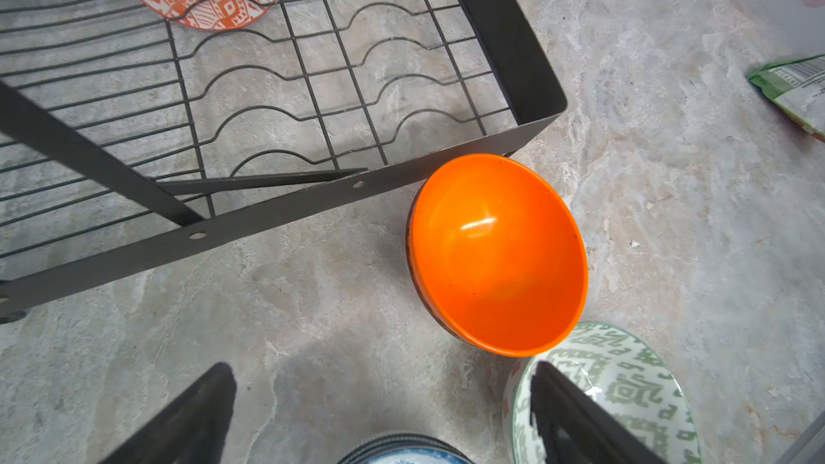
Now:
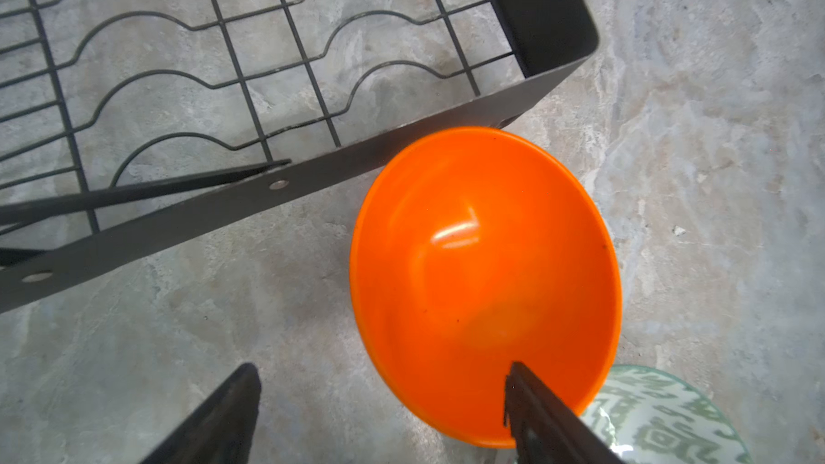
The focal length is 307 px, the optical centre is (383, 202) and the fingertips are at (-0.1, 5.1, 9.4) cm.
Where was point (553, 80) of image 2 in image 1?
[538, 128]
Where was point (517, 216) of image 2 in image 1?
[516, 218]
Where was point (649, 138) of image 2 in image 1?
[610, 174]
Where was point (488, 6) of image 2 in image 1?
[491, 75]
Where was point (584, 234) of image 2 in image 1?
[562, 233]
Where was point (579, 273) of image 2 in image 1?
[560, 258]
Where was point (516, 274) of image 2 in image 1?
[516, 261]
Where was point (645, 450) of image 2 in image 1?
[615, 403]
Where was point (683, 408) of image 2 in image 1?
[636, 359]
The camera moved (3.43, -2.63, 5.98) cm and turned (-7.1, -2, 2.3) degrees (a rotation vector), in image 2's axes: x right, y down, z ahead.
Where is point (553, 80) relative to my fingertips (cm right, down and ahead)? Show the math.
In image 1: (538, 128)
Lens distortion: small
Corrected for the turn = (538, 128) rotated by (7.1, 2, -2.3) degrees = (554, 78)
Shift in y = 78 - 80 = -2 px, too small to triangulate
Depth by eye ~ 14.9 cm
Right of the camera ~ 8.3 cm
Down from the camera ~ -5.5 cm
Offset = (right, down, depth) - fingertips = (8.3, -5.5, 14.9) - (-0.1, 5.1, 9.4) = (8.4, -10.6, 5.5) cm
If I closed now, would that point be between the fingertips? no
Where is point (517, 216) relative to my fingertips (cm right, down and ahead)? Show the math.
In image 1: (516, 218)
Lens distortion: small
Corrected for the turn = (516, 218) rotated by (7.1, 2, -2.3) degrees = (529, 174)
Shift in y = 174 - 216 = -42 px
Pixels from centre = 174 - 202 = -28 px
Depth = (focal length * move down - pixels from centre * move ahead) / shift = (307 * (-2.63) - (-28) * 5.98) / (-42) = (-807.41 - (-167.44)) / (-42) = -639.97 / (-42) = 15.2 cm
Right of the camera = (x - centre x) * depth / focal length = (517 - 383) * 15.2 / 307 = 6.6 cm
Down from the camera = (y - centre y) * depth / focal length = (216 - 202) * 15.2 / 307 = 0.7 cm
Offset = (right, down, depth) - fingertips = (6.6, 0.7, 15.2) - (-0.1, 5.1, 9.4) = (6.7, -4.4, 5.8) cm
If I closed now, would that point be between the fingertips? no
